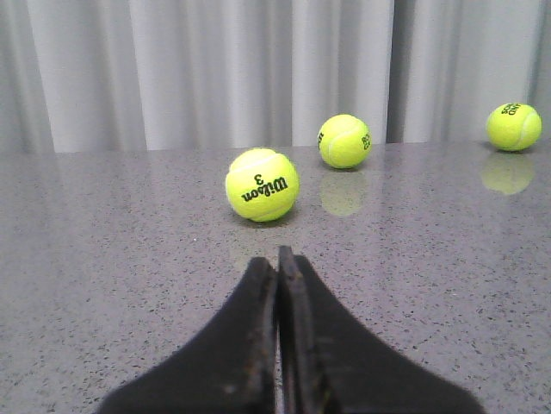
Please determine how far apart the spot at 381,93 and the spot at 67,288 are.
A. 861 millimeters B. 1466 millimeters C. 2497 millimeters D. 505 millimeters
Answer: D.
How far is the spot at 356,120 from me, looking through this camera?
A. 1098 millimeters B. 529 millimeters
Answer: B.
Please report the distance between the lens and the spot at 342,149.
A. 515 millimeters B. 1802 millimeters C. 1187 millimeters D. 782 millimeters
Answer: A.
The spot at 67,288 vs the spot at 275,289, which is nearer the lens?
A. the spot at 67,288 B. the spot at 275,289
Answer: B.
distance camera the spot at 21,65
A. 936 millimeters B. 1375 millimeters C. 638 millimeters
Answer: C.
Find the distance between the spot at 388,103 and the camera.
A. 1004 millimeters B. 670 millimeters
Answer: B.
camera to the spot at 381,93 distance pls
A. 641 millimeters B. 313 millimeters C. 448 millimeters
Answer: A.
